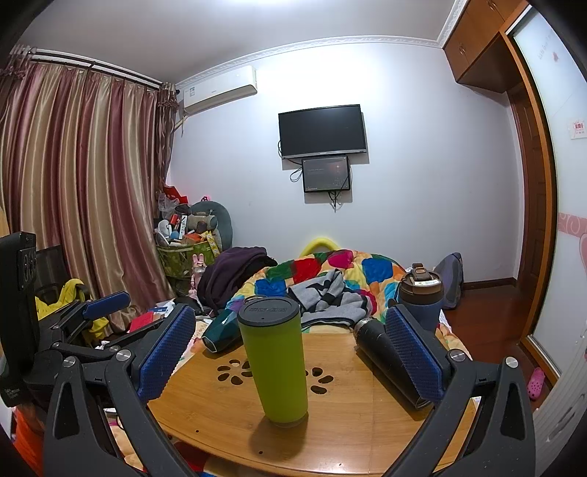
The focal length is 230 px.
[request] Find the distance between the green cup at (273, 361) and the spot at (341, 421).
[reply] 0.5 feet
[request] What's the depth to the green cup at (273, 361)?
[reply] 0.7 feet
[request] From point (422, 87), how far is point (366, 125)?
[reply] 2.5 feet
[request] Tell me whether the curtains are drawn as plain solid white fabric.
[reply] No, the curtains have stripes in reddish and golden-beige tones.
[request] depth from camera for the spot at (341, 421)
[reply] 0.8 feet
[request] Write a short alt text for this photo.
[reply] A robot gripper reaches over a wooden table holding several cups and bottles in a cluttered bedroom.
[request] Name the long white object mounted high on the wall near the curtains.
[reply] An air conditioner
